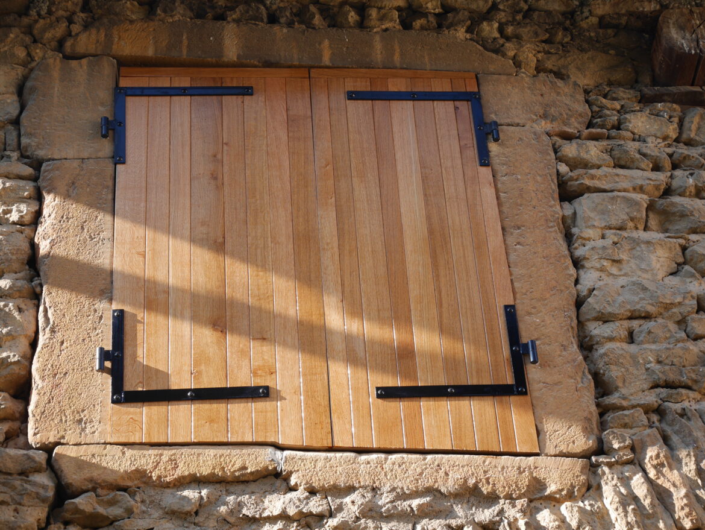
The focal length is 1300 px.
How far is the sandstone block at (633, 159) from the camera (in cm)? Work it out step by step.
Endpoints: (610, 155), (651, 162)
Physical size ≈ 14.0 cm
Size in the image = √((651 - 610)² + (162 - 155)²) = 42 px
Depth = focal length · physical size / size in the image = 1300 · 14.0 / 42 = 433.3 cm
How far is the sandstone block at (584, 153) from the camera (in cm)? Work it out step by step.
Endpoints: (556, 158), (608, 154)
Physical size ≈ 17.5 cm
Size in the image = √((608 - 556)² + (158 - 154)²) = 52 px
Depth = focal length · physical size / size in the image = 1300 · 17.5 / 52 = 437.5 cm
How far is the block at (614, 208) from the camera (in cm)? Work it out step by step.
Endpoints: (571, 204), (647, 204)
Physical size ≈ 27.2 cm
Size in the image = 647 - 571 = 76 px
Depth = focal length · physical size / size in the image = 1300 · 27.2 / 76 = 465.3 cm
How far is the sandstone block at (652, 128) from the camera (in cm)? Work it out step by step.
Endpoints: (619, 119), (678, 131)
Physical size ≈ 20.8 cm
Size in the image = √((678 - 619)² + (131 - 119)²) = 60 px
Depth = focal length · physical size / size in the image = 1300 · 20.8 / 60 = 450.7 cm
